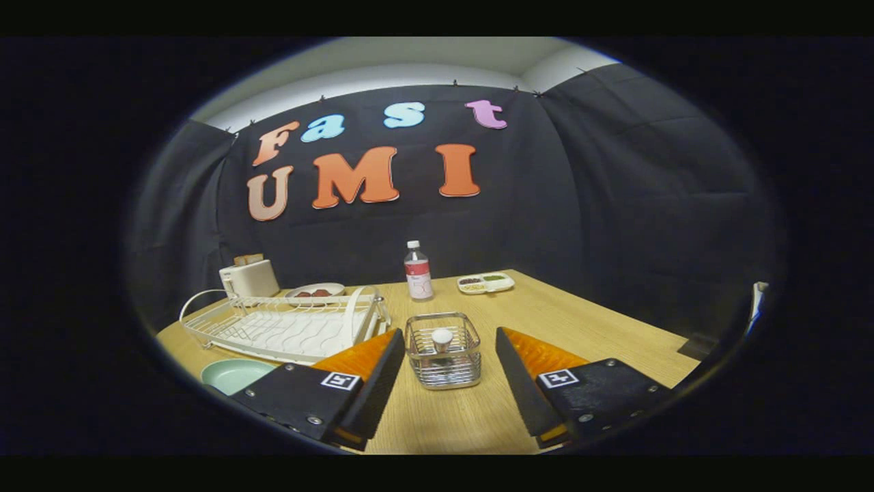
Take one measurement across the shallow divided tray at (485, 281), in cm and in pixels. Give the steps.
Physical size ≈ 16.1 cm
Edge pixels: (457, 286), (513, 280)
Size in the image = √((513 − 457)² + (286 − 280)²) = 56 px
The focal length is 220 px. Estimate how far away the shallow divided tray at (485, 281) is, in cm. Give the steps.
Depth = focal length × physical size ÷ size in the image = 220 × 16.1 ÷ 56 = 63.3 cm
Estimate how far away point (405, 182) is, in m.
0.759
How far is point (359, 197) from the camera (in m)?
0.748
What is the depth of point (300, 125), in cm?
69.7
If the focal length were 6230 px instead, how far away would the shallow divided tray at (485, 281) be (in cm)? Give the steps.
Depth = focal length × physical size ÷ size in the image = 6230 × 16.1 ÷ 56 = 1791.1 cm
